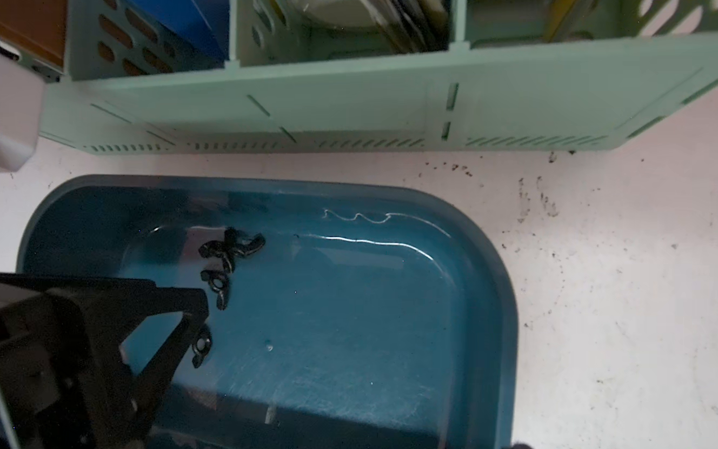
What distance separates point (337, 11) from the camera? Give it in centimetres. 20.4 centimetres
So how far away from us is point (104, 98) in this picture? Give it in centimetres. 16.1 centimetres
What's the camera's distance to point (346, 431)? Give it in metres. 0.203 metres
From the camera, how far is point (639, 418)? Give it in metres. 0.184 metres
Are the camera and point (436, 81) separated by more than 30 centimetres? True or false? False
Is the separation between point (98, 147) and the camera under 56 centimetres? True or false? True
